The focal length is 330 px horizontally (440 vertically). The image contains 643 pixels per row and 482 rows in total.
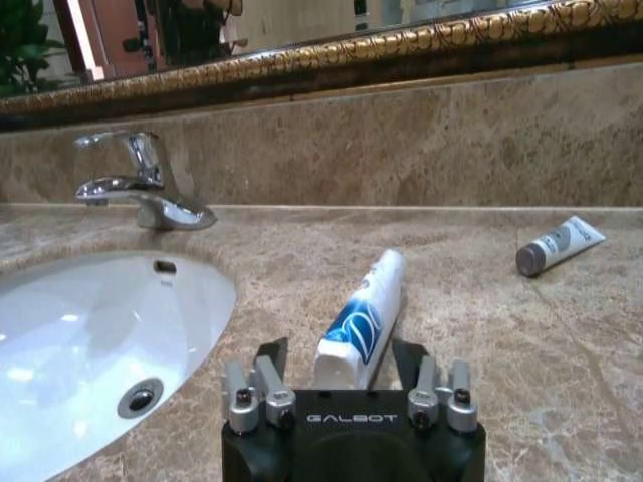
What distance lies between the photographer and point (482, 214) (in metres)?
0.42

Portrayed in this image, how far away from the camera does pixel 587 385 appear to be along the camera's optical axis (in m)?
0.21

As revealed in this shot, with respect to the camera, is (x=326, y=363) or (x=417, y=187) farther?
(x=417, y=187)

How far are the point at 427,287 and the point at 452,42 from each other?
0.753ft

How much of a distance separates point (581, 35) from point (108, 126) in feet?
2.39

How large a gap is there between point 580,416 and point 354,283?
195 millimetres

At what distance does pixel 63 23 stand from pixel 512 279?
181.1cm

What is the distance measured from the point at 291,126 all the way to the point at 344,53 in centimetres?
11.2

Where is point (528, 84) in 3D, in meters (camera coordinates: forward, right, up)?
(0.385, 0.242, 0.144)

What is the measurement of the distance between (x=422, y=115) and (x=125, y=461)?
1.352ft

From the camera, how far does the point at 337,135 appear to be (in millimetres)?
476

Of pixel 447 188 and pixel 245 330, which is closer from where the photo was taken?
pixel 245 330

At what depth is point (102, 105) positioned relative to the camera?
23.36 inches

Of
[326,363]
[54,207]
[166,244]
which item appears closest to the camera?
[326,363]

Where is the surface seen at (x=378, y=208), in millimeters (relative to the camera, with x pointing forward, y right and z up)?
(483, 79, 43)

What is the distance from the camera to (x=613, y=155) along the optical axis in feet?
1.23

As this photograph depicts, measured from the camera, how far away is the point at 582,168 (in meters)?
0.39

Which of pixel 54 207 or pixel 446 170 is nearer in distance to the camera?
pixel 446 170

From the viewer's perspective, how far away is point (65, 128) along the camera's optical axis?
2.121ft

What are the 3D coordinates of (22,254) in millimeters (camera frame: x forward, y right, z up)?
(525, -486, -9)

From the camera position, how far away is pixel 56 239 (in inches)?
22.02

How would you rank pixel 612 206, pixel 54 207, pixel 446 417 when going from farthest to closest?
pixel 54 207 > pixel 612 206 > pixel 446 417

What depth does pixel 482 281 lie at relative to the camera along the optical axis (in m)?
0.31
